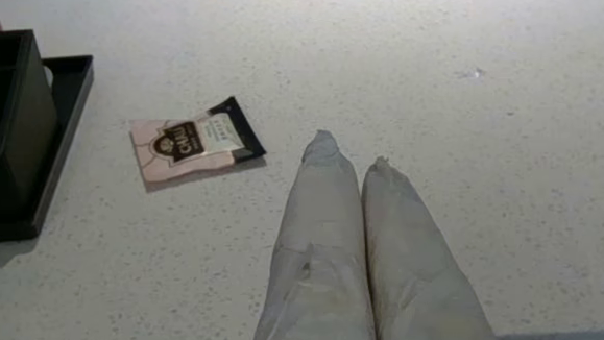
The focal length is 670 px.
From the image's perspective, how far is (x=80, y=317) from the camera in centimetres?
37.8

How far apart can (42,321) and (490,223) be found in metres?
0.283

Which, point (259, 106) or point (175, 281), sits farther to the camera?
point (259, 106)

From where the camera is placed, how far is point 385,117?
0.551 meters

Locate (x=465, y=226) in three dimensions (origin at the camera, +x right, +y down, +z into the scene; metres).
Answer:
(0.106, 0.037, 0.437)

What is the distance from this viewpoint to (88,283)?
0.403m

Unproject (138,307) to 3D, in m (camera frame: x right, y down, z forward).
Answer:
(-0.095, 0.080, 0.385)

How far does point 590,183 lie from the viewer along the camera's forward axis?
0.473m

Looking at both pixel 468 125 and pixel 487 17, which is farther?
pixel 487 17

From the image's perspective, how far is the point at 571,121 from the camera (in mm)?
538

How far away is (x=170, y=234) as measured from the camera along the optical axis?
0.439m

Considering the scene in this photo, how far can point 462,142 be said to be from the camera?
519 mm

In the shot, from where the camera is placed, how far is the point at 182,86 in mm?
603

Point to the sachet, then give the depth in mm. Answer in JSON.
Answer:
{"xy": [195, 145], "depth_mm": 515}

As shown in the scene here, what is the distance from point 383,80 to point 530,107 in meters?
0.127

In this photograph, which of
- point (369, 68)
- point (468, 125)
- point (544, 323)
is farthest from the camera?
point (369, 68)

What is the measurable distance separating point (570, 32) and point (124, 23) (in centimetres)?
45.1

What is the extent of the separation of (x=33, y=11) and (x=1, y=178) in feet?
1.334
